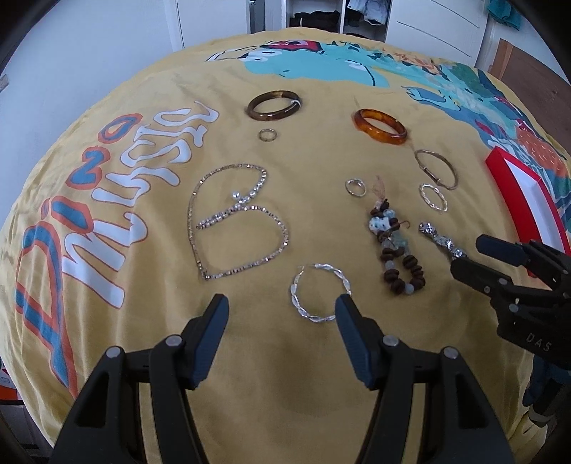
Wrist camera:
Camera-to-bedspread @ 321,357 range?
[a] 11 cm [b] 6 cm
a
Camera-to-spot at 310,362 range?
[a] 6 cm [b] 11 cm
b
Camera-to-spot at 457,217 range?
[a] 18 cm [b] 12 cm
a
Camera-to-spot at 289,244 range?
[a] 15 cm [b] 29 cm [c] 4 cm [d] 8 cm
a
